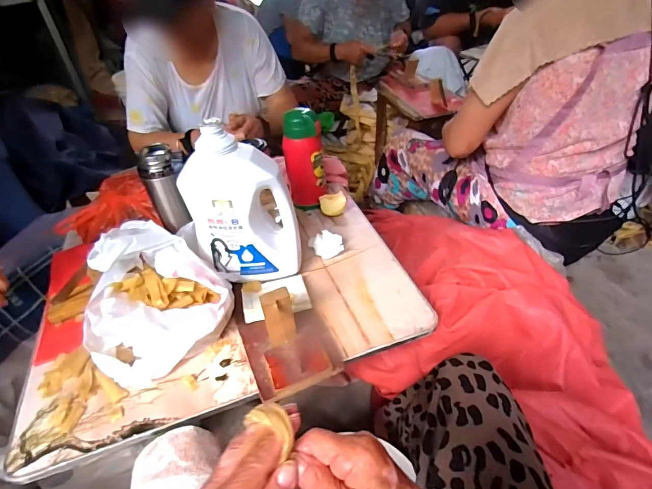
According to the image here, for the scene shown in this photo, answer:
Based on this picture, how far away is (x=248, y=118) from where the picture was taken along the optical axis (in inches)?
37.88

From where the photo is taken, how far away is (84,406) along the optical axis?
520 mm

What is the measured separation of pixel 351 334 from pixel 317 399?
1.724 ft

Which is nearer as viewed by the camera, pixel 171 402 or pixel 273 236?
pixel 171 402

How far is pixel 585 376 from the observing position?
700mm

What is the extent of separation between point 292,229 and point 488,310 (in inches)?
17.41

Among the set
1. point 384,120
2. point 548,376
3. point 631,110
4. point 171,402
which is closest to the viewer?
point 171,402

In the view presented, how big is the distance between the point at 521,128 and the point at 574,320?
0.41 meters

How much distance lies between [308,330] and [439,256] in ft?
1.58

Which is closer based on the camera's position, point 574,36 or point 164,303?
point 164,303

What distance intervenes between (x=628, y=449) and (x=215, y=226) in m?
0.69

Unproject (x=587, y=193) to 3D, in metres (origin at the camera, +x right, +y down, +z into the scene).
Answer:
(0.590, -0.115, 0.859)

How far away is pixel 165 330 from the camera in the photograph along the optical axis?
516mm

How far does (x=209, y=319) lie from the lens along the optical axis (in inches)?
20.40

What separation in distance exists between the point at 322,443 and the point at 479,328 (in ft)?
1.94

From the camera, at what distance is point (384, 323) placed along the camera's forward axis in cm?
58.1

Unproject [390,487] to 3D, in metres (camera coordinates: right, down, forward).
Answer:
(0.042, 0.160, 0.250)

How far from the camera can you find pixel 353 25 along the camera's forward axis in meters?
1.66

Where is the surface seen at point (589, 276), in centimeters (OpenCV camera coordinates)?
(85.5, 10.5, 123.8)

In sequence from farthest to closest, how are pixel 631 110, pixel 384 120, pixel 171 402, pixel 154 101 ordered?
pixel 384 120 > pixel 154 101 > pixel 631 110 > pixel 171 402

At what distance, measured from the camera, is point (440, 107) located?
1243 mm

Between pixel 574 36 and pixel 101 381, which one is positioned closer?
pixel 101 381

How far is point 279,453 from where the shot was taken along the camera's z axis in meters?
0.25
